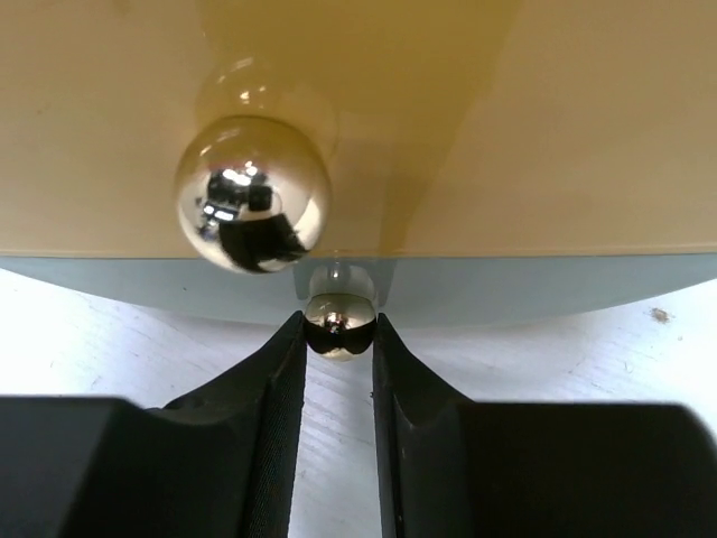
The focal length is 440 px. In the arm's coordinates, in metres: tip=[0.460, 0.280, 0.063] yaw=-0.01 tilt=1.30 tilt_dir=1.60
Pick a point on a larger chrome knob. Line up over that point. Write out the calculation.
Larger chrome knob: at (252, 179)
Going straight down, the gripper lands at: (340, 324)
Gap right in the picture ≈ 0.004 m
Gap up in the picture ≈ -0.004 m
Picture right, in the arm's axes = (cos(yaw), sin(yaw)) = (cos(-0.01), sin(-0.01)) = (1.000, -0.010)
Picture up, in the arm's axes = (-sin(yaw), cos(yaw)) = (0.010, 1.000)
Move = gap right · picture right + gap up · picture up = 0.004 · (1.000, -0.010) + (-0.004) · (0.010, 1.000) = (0.004, -0.004) m
Goal = tip + move = (0.460, 0.280) + (0.004, -0.004) = (0.464, 0.276) m
Distance to move = √(0.004² + (-0.004)²) = 0.006 m
Lined up already (within 0.02 m)? 0.006 < 0.02, so yes
